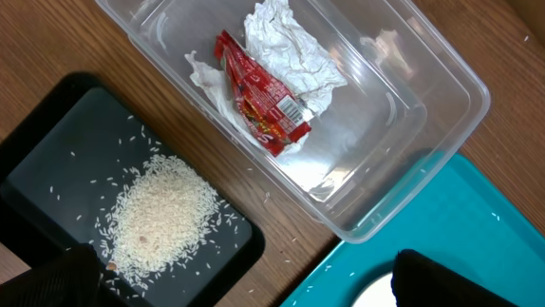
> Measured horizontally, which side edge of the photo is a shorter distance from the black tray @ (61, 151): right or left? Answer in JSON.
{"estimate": "left"}
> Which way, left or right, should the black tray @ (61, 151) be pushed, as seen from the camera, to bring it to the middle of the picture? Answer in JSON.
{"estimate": "right"}
